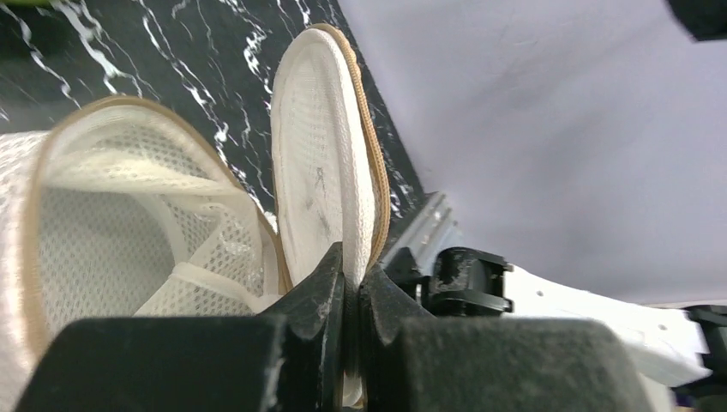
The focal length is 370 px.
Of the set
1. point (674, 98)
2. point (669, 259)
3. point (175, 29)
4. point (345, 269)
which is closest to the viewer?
point (345, 269)

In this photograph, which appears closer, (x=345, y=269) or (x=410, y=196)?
(x=345, y=269)

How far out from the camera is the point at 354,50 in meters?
0.575

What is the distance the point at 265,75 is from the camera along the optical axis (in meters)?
0.401

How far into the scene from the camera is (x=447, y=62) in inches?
22.85

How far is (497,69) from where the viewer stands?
1.818 feet

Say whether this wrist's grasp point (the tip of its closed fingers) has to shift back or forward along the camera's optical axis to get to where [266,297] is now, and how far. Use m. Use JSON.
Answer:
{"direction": "forward", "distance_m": 0.060}

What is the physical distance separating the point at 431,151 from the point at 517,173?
14.6 cm

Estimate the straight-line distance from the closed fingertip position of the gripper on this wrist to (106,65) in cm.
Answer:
25.3

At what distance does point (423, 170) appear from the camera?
67.0 cm

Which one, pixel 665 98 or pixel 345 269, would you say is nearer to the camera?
pixel 345 269

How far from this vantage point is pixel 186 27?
0.335 meters

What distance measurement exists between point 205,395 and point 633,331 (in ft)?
1.418

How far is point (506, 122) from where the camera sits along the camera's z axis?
578 mm

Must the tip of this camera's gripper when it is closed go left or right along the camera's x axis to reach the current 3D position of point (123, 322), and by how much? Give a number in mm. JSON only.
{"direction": "left", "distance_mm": 20}

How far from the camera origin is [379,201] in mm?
111

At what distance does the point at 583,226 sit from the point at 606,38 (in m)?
0.278

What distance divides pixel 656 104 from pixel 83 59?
635 millimetres

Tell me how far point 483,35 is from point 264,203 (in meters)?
0.418

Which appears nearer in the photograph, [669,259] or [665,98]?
[665,98]

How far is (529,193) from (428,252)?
19.6 centimetres

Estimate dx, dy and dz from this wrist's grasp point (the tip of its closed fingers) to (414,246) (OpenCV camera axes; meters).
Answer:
(0.089, 0.037, 0.413)

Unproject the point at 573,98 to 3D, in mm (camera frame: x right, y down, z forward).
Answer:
(311, -159, 526)

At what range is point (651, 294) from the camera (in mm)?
592

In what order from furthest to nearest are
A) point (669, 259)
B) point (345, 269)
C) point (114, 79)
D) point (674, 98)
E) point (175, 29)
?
point (669, 259) > point (674, 98) > point (175, 29) > point (114, 79) > point (345, 269)

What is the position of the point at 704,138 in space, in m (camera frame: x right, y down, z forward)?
(0.454, -0.093, 0.479)

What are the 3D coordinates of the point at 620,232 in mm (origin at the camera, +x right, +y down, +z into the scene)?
(411, 35, 572)
